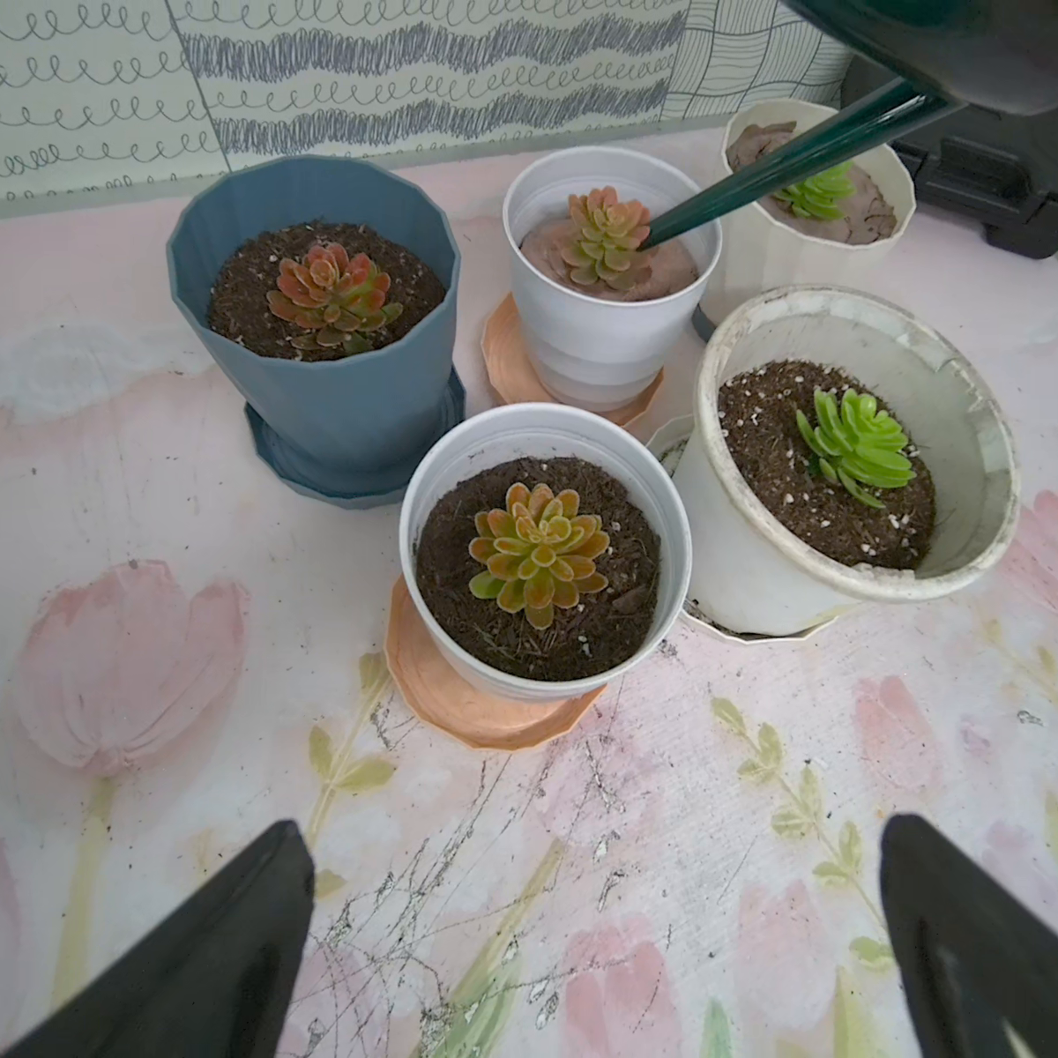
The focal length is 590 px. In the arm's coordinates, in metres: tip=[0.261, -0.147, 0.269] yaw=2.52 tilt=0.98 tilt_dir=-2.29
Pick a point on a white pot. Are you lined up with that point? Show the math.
White pot: at (763, 585)
Going straight down, the gripper lands at: (527, 862)
Offset right in the picture ≈ 0.110 m
Offset up in the picture ≈ 0.116 m
Picture right, in the arm's axes = (cos(yaw), sin(yaw)) = (cos(2.52), sin(2.52)) = (-0.813, 0.582)
Picture up, in the arm's axes = (-sin(yaw), cos(yaw)) = (-0.582, -0.813)
Move = offset right × picture right + offset up × picture up = 0.110 × (-0.813, 0.582) + 0.116 × (-0.582, -0.813) = (-0.157, -0.030) m
Target = tip + move = (0.261, -0.147) + (-0.157, -0.030) = (0.104, -0.177) m
Length of the move = √((-0.157)² + (-0.030)²) = 0.160 m
Lined up (within 0.02 m)? 0.160 ≥ 0.02, so no
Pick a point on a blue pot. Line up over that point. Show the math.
Blue pot: at (357, 416)
Going straight down, the gripper lands at: (527, 862)
Offset right in the picture ≈ -0.103 m
Offset up in the picture ≈ 0.190 m
Picture right, in the arm's axes = (cos(yaw), sin(yaw)) = (cos(2.52), sin(2.52)) = (-0.813, 0.582)
Picture up, in the arm's axes = (-sin(yaw), cos(yaw)) = (-0.582, -0.813)
Move = offset right × picture right + offset up × picture up = -0.103 × (-0.813, 0.582) + 0.190 × (-0.582, -0.813) = (-0.027, -0.214) m
Target = tip + move = (0.261, -0.147) + (-0.027, -0.214) = (0.234, -0.361) m
Length of the move = √((-0.027)² + (-0.214)²) = 0.216 m
Lined up before moving (within 0.02 m)? 0.216 ≥ 0.02, so no
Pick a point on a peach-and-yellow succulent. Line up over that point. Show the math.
Peach-and-yellow succulent: at (540, 545)
Going straight down, the gripper lands at: (527, 862)
Offset right in the picture ≈ -0.006 m, after correcting for the viewing angle (in raw pixels, the point is right of the landing spot)
Offset up in the picture ≈ 0.114 m
Picture right, in the arm's axes = (cos(yaw), sin(yaw)) = (cos(2.52), sin(2.52)) = (-0.813, 0.582)
Picture up, in the arm's axes = (-sin(yaw), cos(yaw)) = (-0.582, -0.813)
Move = offset right × picture right + offset up × picture up = -0.006 × (-0.813, 0.582) + 0.114 × (-0.582, -0.813) = (-0.061, -0.096) m
Target = tip + move = (0.261, -0.147) + (-0.061, -0.096) = (0.200, -0.243) m
Length of the move = √((-0.061)² + (-0.096)²) = 0.114 m
Lined up before moving (within 0.02 m)? 0.114 ≥ 0.02, so no
